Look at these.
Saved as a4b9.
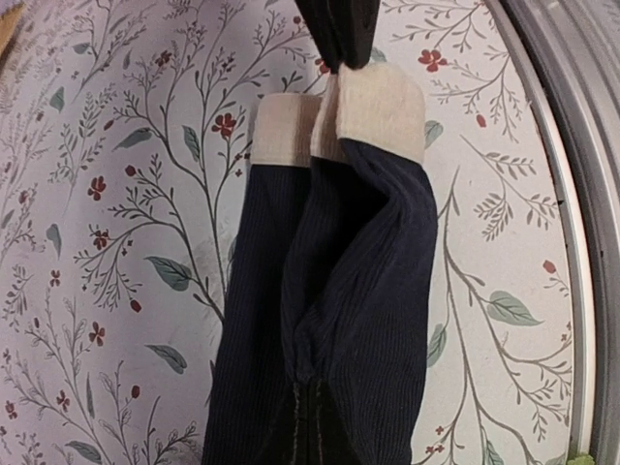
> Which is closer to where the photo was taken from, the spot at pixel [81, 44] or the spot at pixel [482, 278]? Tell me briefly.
Going with the spot at pixel [482, 278].
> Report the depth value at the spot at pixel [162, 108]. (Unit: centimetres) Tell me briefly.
The depth is 19.2 cm.
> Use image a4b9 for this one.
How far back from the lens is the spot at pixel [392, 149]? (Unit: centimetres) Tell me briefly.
Roughly 11.8 cm from the viewpoint.
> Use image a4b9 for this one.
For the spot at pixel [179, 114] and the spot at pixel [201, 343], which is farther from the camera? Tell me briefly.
Farther: the spot at pixel [179, 114]
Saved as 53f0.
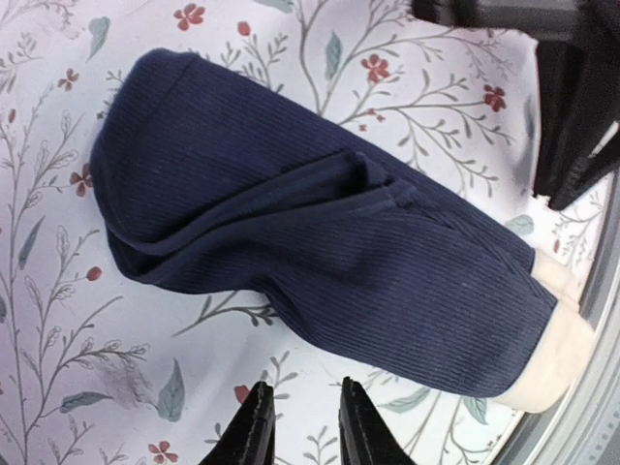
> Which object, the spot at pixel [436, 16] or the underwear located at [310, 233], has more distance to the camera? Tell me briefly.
Farther: the underwear located at [310, 233]
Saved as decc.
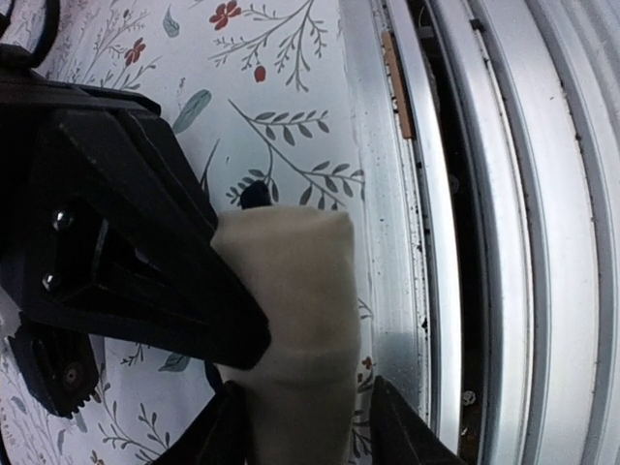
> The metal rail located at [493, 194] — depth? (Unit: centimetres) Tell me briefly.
The depth is 9.9 cm.
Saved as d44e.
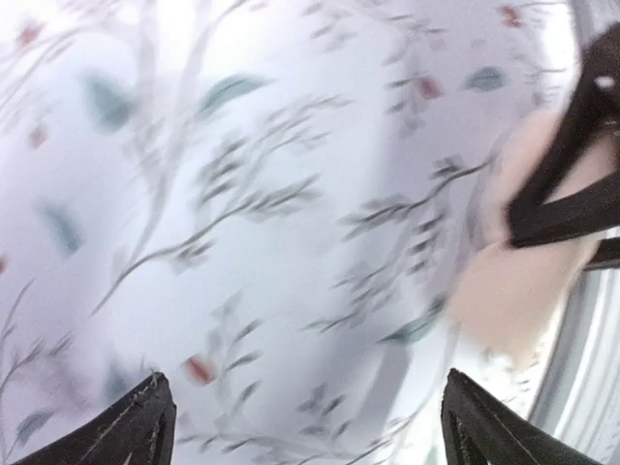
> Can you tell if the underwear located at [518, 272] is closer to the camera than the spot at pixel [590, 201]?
no
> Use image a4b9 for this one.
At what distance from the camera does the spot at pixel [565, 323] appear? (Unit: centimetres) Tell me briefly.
Somewhere near 13.0 cm.
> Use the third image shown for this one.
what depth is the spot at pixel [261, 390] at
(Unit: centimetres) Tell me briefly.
Roughly 8.5 cm from the viewpoint.
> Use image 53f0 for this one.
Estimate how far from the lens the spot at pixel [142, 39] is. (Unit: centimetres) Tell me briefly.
About 12.9 cm from the camera.
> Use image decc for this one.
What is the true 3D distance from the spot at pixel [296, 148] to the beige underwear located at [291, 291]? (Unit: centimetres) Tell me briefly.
Close to 5.9 cm.
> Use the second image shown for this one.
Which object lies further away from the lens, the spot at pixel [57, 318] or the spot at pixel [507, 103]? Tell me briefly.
The spot at pixel [507, 103] is deeper.
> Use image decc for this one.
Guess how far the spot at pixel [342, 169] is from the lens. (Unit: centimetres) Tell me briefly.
11.5 cm, roughly.
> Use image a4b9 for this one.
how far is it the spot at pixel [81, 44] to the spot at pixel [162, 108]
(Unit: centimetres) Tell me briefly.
They're about 16.2 cm apart.
